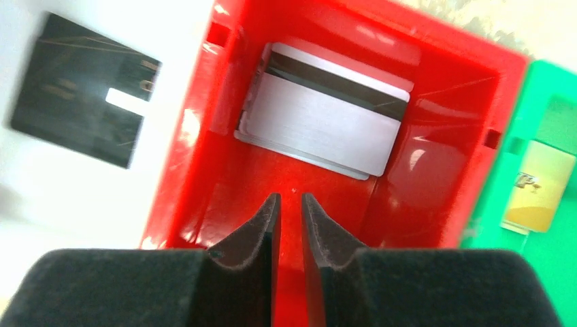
Question: what's the side-to-side gap from the fingers to the white bin at (151,129)
Round it.
Answer: 8cm to the left

Question: Which direction, left or right, aligns the end effector with the gold card at (541,187)?
Answer: right

Question: How far does the hand need to go straight ahead to be even with the gold card at (541,187)? Round it.
Answer: 3cm

